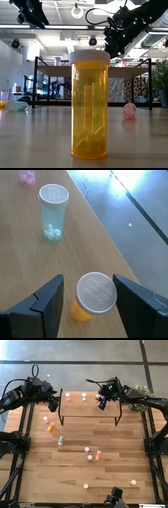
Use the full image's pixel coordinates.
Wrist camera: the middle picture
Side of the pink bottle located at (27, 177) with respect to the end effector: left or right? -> left
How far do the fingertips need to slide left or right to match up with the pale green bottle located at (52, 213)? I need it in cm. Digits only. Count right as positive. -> -3.2
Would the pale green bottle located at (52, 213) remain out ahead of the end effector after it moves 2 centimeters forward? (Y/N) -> Y
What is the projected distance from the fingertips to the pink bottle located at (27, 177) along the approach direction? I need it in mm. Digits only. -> 151
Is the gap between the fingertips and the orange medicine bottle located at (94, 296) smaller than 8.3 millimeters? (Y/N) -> N
